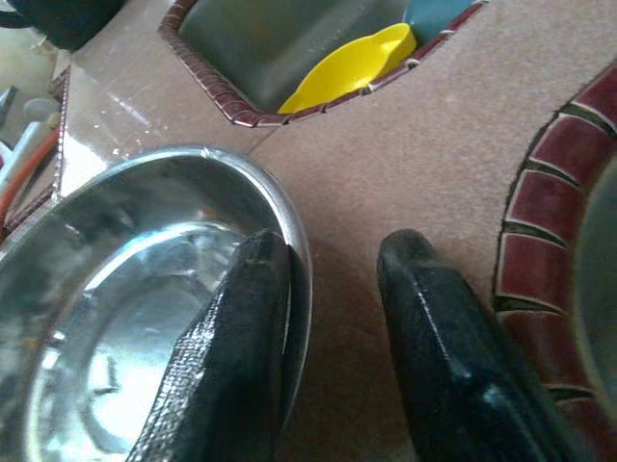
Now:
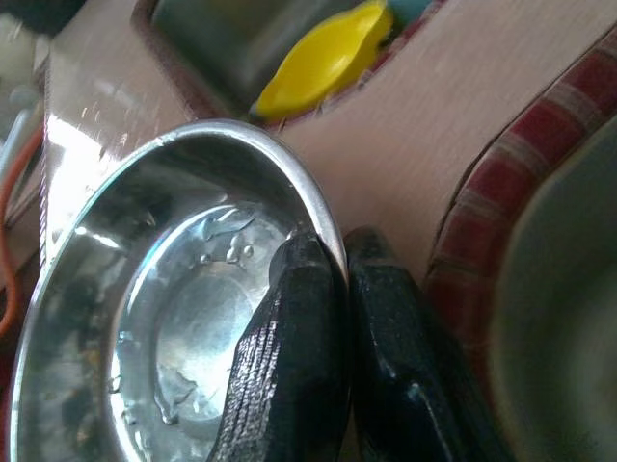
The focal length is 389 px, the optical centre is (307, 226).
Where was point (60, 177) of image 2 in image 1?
[73, 175]
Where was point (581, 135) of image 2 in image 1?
out of view
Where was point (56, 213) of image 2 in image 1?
hidden
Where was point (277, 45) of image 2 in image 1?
[296, 68]
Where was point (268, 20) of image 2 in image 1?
[289, 44]
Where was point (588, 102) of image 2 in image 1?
out of view
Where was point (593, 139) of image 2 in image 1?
out of view
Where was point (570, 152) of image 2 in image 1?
out of view
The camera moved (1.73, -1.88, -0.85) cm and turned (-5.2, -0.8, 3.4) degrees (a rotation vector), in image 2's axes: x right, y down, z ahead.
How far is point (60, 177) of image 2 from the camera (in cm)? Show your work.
In image 1: (73, 175)
Lens distortion: small
Corrected for the turn = (73, 175) rotated by (5.2, 0.8, -3.4) degrees = (73, 153)
Shift in y = 153 - 177 = -24 px
Pixels from centre = 153 - 226 = -73 px
Depth = (focal length × move down - pixels from centre × move ahead) / shift = (389 × (-1.88) - (-73) × (-0.85)) / (-24) = (-731.32 - 62.05) / (-24) = -793.37 / (-24) = 33.1 cm
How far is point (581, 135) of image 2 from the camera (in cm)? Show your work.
In image 1: out of view, so can't triangulate
Estimated depth ≈ 10.4 cm
